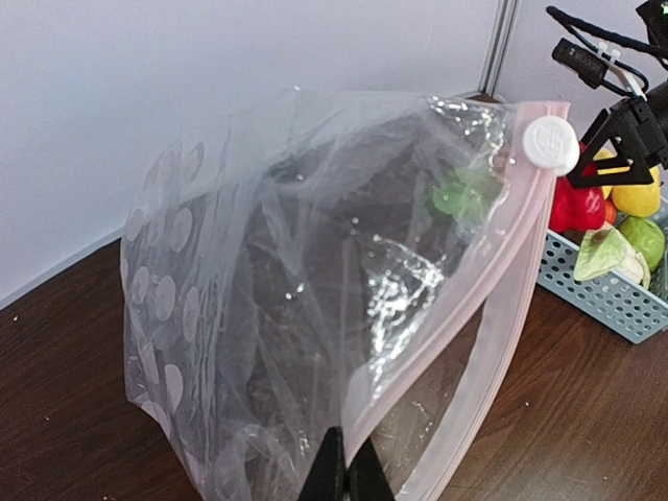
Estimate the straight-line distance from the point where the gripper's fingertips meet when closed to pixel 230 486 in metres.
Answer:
0.115

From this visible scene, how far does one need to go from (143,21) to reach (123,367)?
1.177 feet

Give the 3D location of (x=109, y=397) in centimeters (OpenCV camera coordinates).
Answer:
(-22.6, 13.1, 27.1)

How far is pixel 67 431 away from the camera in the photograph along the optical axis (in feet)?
0.798

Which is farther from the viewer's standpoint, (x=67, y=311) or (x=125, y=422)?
(x=67, y=311)

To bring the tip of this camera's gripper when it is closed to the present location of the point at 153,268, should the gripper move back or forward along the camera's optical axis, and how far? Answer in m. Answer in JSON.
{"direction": "forward", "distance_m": 0.116}

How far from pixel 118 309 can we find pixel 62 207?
0.161 m

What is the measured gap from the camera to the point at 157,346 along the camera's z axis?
7.51 inches

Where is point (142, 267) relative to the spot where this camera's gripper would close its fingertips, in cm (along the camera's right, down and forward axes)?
(-13.7, -4.9, 11.9)

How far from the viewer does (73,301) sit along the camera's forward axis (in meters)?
0.332

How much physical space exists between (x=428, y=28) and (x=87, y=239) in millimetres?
618

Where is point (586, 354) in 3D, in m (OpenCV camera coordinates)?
(0.260, 0.099, 0.305)

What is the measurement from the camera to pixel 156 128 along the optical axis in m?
0.365

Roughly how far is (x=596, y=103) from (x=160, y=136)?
0.720 meters

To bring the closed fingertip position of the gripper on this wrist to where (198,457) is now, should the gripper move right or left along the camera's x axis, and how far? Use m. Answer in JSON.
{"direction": "left", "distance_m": 0.085}

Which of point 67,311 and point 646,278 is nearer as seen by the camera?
point 646,278

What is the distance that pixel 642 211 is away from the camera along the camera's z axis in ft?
1.058

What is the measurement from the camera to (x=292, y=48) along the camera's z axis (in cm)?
39.8

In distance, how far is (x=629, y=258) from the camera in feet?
0.922

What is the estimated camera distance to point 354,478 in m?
0.068

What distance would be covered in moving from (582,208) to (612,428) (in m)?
0.223

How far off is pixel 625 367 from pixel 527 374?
13.7 centimetres

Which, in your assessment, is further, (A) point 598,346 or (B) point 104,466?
(A) point 598,346

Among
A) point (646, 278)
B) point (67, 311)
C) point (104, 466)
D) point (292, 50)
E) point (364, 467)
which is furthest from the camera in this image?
point (292, 50)

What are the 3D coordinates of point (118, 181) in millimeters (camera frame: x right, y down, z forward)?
(-283, -101, 374)

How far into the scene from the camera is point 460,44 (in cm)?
55.1

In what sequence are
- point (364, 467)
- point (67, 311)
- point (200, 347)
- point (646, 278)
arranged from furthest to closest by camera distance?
point (67, 311) > point (646, 278) > point (200, 347) > point (364, 467)
